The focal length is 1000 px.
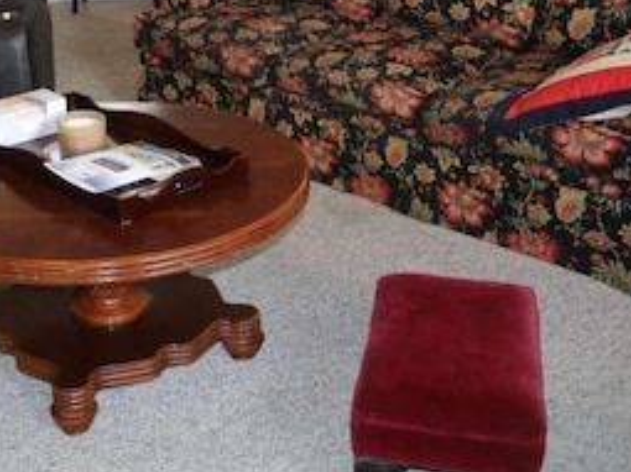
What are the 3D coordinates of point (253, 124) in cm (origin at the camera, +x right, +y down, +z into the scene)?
(-16, -29, 263)

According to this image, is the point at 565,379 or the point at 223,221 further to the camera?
the point at 565,379

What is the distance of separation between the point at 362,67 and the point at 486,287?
117 cm

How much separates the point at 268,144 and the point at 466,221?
0.89m

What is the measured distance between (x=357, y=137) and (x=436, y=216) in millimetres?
369

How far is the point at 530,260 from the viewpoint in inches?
120

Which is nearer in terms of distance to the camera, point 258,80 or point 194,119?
point 194,119

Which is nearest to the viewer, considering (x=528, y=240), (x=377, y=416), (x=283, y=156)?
(x=377, y=416)

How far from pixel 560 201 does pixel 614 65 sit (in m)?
0.41

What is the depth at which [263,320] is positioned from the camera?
2788 millimetres

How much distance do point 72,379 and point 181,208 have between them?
0.50m

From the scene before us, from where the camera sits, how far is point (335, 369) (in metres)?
2.57

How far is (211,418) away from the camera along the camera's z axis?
2383mm

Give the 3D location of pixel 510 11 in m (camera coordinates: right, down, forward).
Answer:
(0.64, -0.75, 3.41)

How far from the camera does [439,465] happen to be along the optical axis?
1935 mm

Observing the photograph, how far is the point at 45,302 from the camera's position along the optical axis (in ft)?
8.60

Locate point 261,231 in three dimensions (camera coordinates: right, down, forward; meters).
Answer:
(-0.12, -0.01, 2.14)

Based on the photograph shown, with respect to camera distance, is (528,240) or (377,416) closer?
(377,416)

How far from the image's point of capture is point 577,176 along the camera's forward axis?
2838 millimetres

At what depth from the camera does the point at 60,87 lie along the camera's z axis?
4478mm

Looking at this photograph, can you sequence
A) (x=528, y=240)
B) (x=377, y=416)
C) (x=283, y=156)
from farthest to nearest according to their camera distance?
(x=528, y=240) > (x=283, y=156) > (x=377, y=416)

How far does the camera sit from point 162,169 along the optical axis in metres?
2.27

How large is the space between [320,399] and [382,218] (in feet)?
3.26
